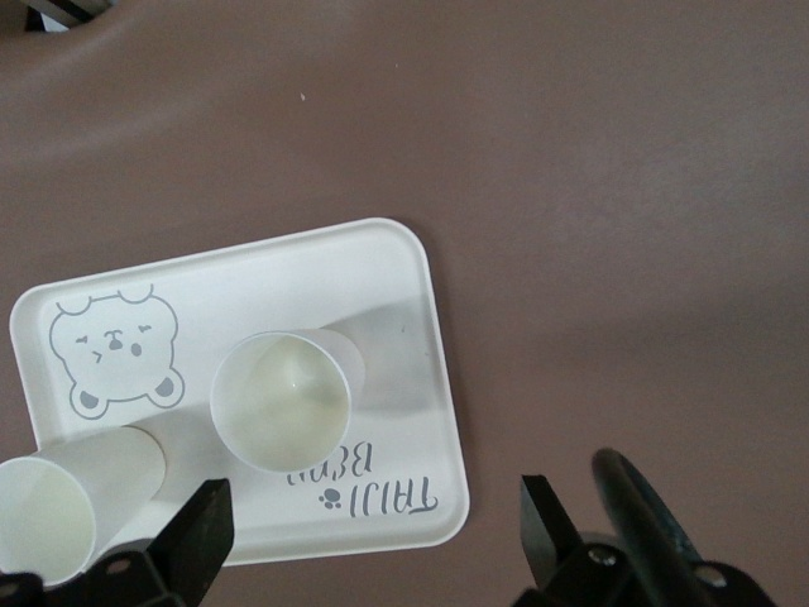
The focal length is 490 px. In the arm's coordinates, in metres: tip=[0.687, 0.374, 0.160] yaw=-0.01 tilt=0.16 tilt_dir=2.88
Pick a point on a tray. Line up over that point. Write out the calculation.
Tray: at (379, 273)
Spot straight below the gripper: (427, 375)
Offset right in the picture ~ -0.031 m
Offset up in the picture ~ 0.069 m
Picture right, in the arm's axes = (cos(yaw), sin(yaw)) = (cos(-0.01), sin(-0.01)) = (1.000, -0.010)
Picture up, in the arm's axes = (-sin(yaw), cos(yaw)) = (0.010, 1.000)
Move = offset right * picture right + offset up * picture up = -0.031 * (1.000, -0.010) + 0.069 * (0.010, 1.000) = (-0.030, 0.069) m
New position = tip + move = (0.687, 0.374) + (-0.030, 0.069) = (0.657, 0.443) m
Length of the move = sqrt((-0.030)**2 + 0.069**2) = 0.075 m
Lined up before the move (within 0.02 m)? 0.075 >= 0.02, so no
